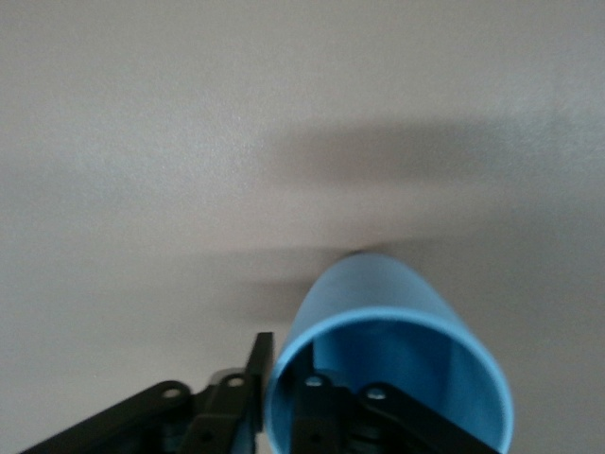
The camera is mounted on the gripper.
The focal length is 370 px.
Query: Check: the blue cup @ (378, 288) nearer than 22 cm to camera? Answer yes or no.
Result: Yes
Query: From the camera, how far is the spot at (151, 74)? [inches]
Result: ~7.5 in
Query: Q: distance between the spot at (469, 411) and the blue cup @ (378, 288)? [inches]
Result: ~2.2 in
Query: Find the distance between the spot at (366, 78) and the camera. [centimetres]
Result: ~18.6 cm
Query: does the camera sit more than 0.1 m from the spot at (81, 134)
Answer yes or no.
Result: Yes
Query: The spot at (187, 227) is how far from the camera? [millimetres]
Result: ~206 mm
